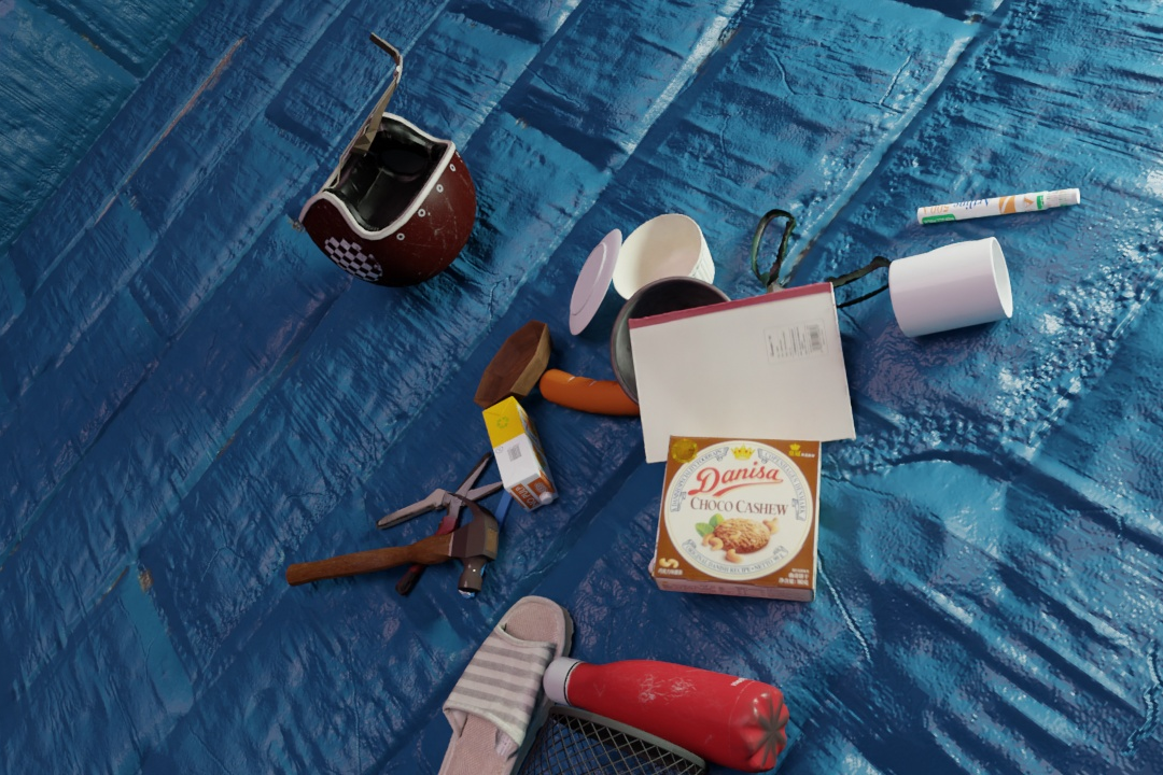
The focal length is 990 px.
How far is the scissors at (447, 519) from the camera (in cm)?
118.8
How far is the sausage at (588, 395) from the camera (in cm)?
111.3
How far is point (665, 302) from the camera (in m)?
0.999
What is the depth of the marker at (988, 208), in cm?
95.0
